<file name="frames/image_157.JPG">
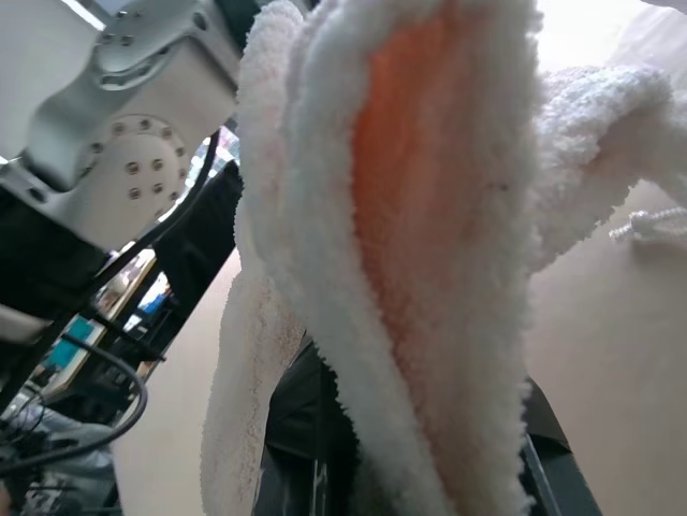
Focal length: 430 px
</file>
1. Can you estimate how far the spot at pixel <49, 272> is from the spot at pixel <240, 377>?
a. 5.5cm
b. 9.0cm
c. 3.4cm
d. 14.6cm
d.
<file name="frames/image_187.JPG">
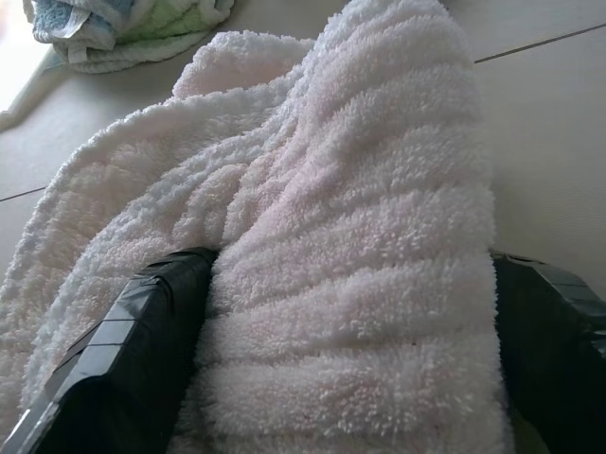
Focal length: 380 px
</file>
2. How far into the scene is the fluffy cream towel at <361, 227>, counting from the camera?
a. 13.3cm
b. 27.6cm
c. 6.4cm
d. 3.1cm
c.
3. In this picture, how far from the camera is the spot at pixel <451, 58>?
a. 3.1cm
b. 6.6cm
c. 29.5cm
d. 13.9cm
b.
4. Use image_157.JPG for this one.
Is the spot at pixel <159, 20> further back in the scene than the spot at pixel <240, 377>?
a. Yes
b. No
a.
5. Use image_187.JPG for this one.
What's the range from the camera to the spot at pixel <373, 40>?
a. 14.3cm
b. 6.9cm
b.
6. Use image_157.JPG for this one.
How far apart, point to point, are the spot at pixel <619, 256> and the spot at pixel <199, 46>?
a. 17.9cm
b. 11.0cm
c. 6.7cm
a.
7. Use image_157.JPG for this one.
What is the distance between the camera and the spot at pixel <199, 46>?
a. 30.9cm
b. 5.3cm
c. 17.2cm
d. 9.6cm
c.
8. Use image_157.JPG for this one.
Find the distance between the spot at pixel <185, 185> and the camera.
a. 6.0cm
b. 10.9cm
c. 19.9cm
c.
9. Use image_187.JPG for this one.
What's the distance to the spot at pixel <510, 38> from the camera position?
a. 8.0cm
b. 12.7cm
b.
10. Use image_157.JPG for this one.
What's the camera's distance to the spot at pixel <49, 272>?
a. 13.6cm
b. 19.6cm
b.
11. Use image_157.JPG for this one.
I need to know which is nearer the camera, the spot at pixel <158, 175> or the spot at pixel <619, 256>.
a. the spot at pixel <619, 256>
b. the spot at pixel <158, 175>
a.
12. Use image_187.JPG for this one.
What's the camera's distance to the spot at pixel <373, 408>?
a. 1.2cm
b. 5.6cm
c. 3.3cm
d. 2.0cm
b.
